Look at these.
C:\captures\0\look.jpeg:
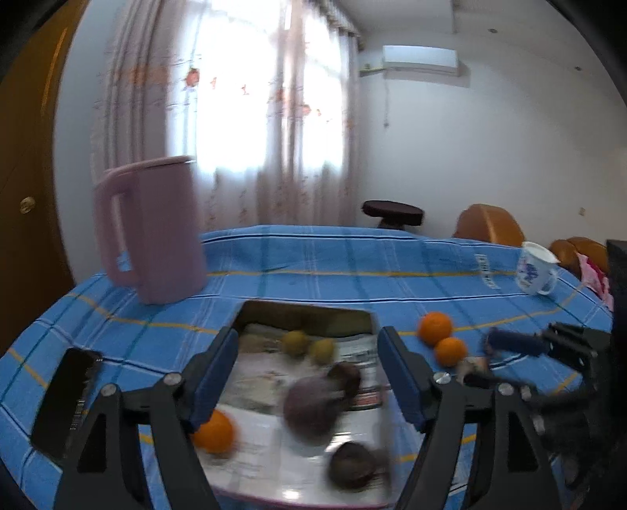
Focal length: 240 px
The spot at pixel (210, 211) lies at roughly 106.5 centimeters from the camera.
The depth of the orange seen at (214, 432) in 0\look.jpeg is 12.7 centimeters.
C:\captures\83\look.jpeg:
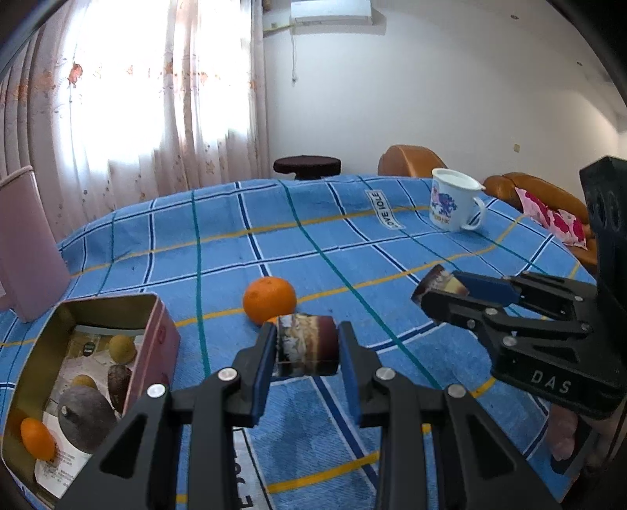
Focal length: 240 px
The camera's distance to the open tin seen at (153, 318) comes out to 14.7 centimeters.
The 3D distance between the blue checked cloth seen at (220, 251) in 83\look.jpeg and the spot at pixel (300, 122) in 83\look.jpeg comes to 235.8 centimeters.
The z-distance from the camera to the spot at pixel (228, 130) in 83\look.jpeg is 166.5 centimeters.
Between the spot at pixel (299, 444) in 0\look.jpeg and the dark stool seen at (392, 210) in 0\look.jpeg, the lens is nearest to the spot at pixel (299, 444) in 0\look.jpeg.
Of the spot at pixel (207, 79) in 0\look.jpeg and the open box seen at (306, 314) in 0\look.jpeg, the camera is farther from the spot at pixel (207, 79) in 0\look.jpeg.
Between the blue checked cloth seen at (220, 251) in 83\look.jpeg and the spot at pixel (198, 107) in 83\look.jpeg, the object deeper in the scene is the spot at pixel (198, 107) in 83\look.jpeg.
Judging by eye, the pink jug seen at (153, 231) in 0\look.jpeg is 27.9 centimeters from the camera.
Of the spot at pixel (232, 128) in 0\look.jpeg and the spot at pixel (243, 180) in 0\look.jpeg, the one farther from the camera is the spot at pixel (243, 180) in 0\look.jpeg.
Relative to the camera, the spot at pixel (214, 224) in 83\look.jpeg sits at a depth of 34.1 centimeters.
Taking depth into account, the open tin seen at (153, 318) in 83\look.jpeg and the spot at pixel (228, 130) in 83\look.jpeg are 198.6 centimeters apart.
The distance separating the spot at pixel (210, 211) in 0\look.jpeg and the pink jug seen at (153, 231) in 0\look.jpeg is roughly 85.5 centimeters.
